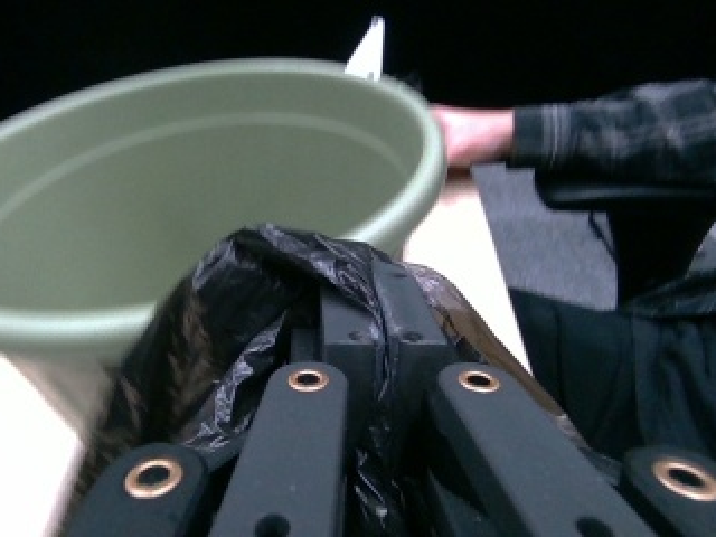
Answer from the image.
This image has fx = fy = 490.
Operator: What is the distance between the camera and the plaid sleeve at (652, 110)?
Robot: Approximately 0.483 meters
Operator: how much farther is the spot at pixel (656, 388) compared to the green bin at (157, 224)
Robot: Approximately 0.118 meters
Operator: I'd like to know the distance between the black rubbish bag at (294, 303) and the green bin at (157, 224).
Robot: Approximately 0.232 meters
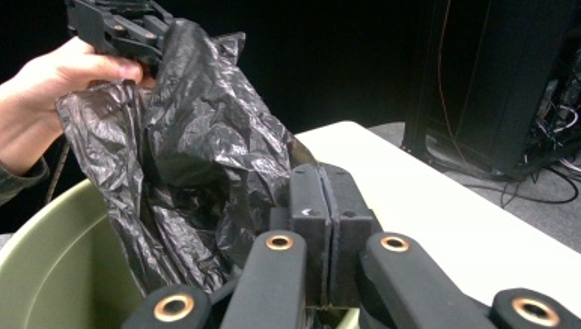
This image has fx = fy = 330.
Operator: What is the distance between the camera and the spot at pixel (462, 63)?
Robot: Approximately 1.446 meters
Operator: how much farther is the spot at pixel (420, 74) compared to the bag at (191, 166)
Robot: Approximately 1.359 meters
Operator: I'd like to know the distance between the spot at pixel (276, 259) and the bag at (191, 166).
Robot: Approximately 0.098 meters
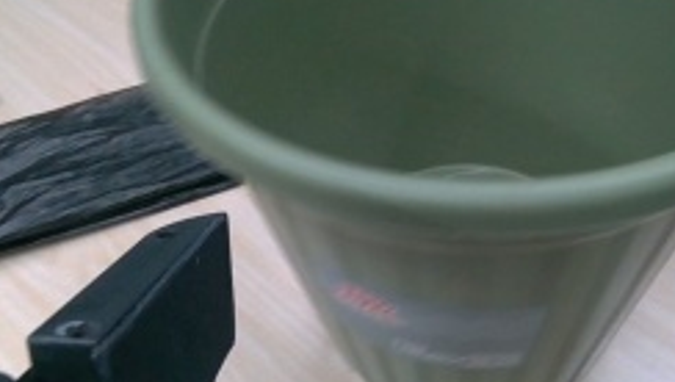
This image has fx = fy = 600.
Operator: What is the distance between the camera and the bucket at (496, 106)?
Robot: Approximately 0.329 meters
Operator: I'd like to know the distance between the bucket at (496, 106) and the spot at pixel (153, 150).
Robot: Approximately 0.230 meters
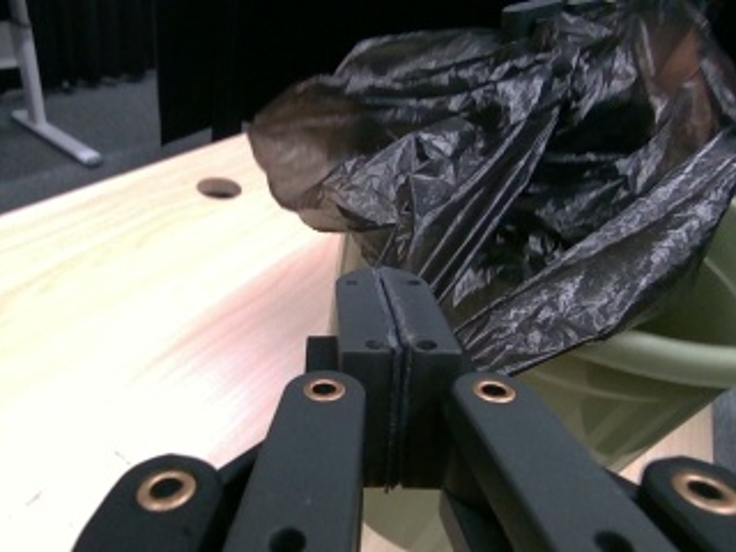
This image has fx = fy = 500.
Operator: What is the distance between the camera and the spot at pixel (601, 141)?
Robot: Approximately 0.202 meters
Operator: I'd like to know the distance between the spot at pixel (212, 136) and the spot at pixel (233, 219).
Robot: Approximately 1.390 meters
